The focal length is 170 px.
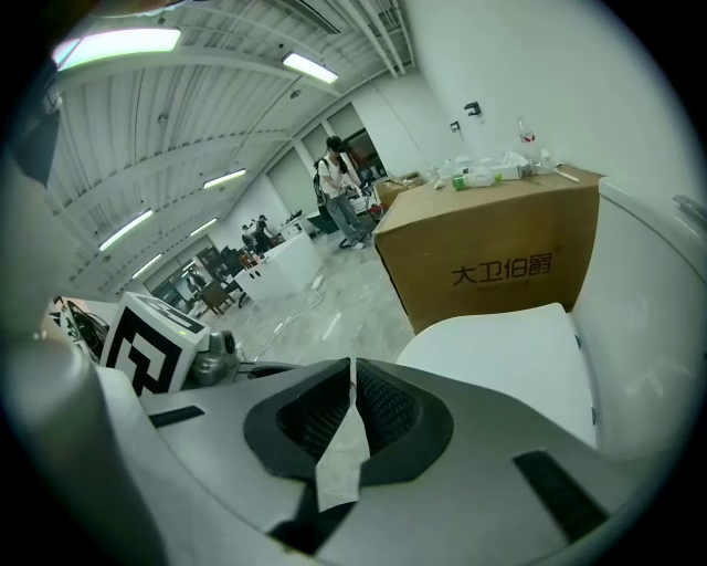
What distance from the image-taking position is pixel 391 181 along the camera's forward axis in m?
2.546

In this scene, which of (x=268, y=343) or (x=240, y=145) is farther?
(x=240, y=145)

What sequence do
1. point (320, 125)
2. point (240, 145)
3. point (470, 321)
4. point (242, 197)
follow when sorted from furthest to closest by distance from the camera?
point (242, 197), point (320, 125), point (240, 145), point (470, 321)

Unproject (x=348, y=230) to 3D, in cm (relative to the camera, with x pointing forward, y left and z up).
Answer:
(233.7, 7.9, 69.7)

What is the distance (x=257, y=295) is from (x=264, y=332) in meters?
1.002

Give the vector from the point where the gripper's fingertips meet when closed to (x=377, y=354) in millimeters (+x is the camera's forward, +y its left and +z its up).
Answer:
(781, -138, -374)

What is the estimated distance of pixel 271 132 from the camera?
275.0 cm

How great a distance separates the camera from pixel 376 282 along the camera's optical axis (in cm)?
146.8

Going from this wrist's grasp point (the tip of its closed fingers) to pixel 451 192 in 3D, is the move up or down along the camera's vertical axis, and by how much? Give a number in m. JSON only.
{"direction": "up", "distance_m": 0.387}

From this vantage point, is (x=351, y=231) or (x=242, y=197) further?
(x=242, y=197)

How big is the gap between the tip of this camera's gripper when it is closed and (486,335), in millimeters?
389

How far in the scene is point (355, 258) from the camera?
7.029 ft

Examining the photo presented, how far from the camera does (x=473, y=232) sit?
40.6 cm

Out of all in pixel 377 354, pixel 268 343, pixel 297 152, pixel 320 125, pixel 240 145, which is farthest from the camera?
pixel 297 152

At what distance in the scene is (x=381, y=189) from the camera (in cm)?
257.8

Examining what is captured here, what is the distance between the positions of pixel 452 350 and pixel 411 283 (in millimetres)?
309

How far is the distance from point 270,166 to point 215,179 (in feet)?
5.814

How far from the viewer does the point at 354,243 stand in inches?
96.12

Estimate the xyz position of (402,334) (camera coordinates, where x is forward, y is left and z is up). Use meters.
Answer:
(0.912, -0.280, -0.320)

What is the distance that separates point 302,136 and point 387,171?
7.803 ft

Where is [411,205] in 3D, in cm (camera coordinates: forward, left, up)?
(62.3, -23.3, 29.9)

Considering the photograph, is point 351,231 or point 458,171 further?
point 351,231

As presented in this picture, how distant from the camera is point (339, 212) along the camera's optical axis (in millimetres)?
2205

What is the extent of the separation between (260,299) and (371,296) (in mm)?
2021

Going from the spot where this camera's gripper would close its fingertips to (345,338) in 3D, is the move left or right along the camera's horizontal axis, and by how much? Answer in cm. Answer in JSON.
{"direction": "left", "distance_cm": 5.3}

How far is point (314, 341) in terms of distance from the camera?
122.4cm

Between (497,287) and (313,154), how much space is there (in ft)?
15.582
